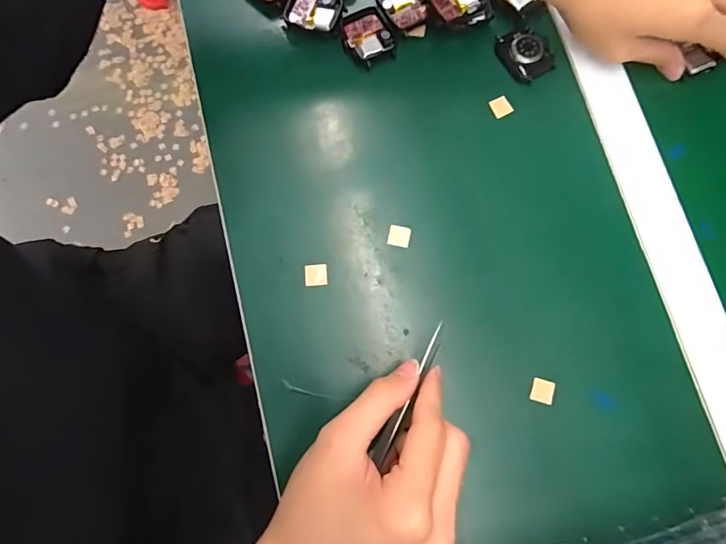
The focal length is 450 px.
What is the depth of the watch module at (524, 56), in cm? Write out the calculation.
Edges: (510, 32), (537, 78)
Real size ≈ 4.3 cm
Apparent size = √((537 - 510)² + (78 - 32)²) = 53 px
Distance = focal length × real size / apparent size = 450 × 4.3 / 53 = 36.5 cm
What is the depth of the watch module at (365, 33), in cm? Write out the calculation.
Edges: (344, 17), (370, 68)
Real size ≈ 4.6 cm
Apparent size = √((370 - 344)² + (68 - 17)²) = 57 px
Distance = focal length × real size / apparent size = 450 × 4.6 / 57 = 36.3 cm
